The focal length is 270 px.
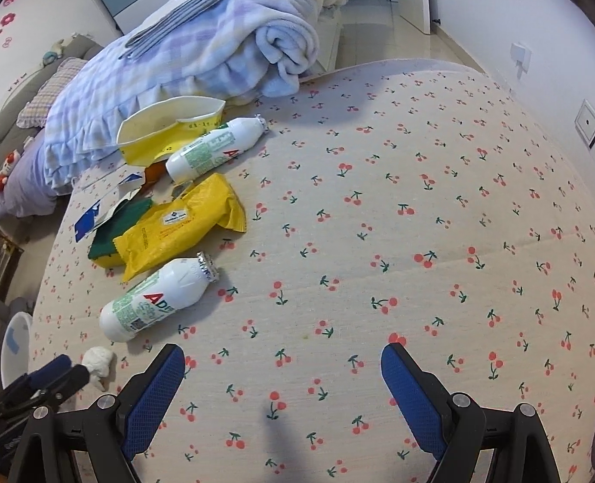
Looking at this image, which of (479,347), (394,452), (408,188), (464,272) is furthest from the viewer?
(408,188)

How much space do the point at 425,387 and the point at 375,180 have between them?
0.597 feet

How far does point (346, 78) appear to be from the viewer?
32.4 cm

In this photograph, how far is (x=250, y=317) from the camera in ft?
0.605

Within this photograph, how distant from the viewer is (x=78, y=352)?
0.199 m

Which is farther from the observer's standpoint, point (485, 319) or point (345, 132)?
point (345, 132)

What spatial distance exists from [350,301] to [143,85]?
1.181ft

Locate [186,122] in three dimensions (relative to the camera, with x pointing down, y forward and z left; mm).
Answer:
(-149, 280, 130)

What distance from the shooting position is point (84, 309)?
22.6cm

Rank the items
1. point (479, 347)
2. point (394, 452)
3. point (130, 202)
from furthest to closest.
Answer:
point (130, 202) → point (479, 347) → point (394, 452)

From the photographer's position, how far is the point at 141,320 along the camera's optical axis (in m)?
0.173

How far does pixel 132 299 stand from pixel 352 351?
16.5cm

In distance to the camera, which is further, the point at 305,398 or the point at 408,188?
the point at 408,188

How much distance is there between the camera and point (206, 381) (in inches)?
6.47

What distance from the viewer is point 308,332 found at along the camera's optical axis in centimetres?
16.9

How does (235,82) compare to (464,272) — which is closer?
(464,272)

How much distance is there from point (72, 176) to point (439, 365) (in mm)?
666

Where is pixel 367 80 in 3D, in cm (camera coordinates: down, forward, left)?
(-22.8, 31.4, -9.9)

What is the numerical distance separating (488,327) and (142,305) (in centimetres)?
25.1

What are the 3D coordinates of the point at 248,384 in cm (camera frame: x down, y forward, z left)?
(9.6, 15.8, 3.3)

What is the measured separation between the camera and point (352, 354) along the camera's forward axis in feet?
0.511

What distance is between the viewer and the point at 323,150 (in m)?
0.254

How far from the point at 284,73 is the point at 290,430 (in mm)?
326
